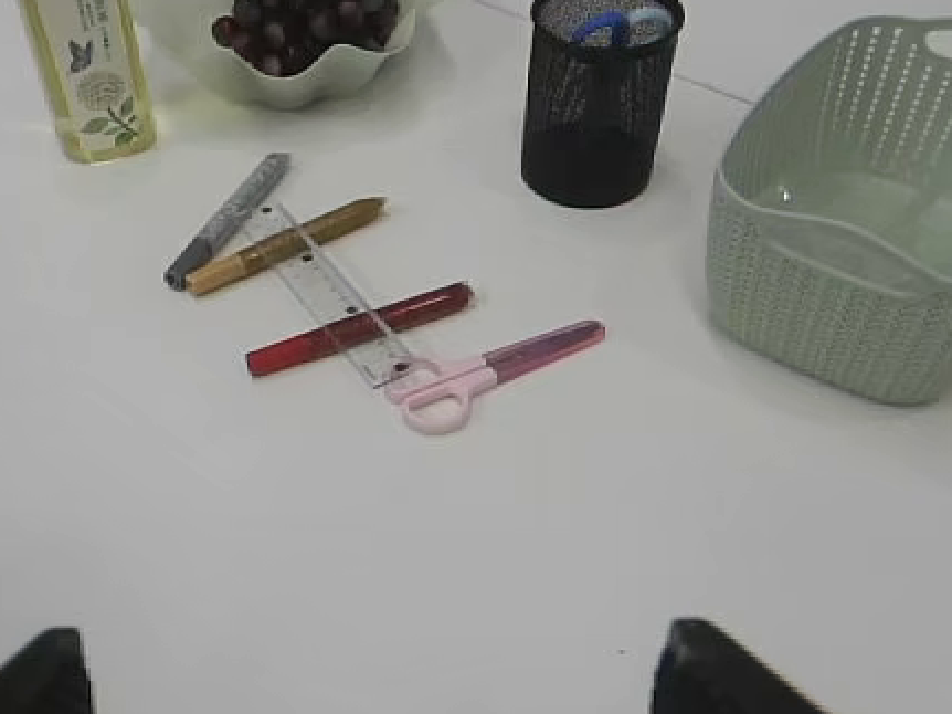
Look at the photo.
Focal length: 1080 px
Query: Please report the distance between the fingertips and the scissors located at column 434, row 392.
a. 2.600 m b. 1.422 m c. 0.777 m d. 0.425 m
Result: d
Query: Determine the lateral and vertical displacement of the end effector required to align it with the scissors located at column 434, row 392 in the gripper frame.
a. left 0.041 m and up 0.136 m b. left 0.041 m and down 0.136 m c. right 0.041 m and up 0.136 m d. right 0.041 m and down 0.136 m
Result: d
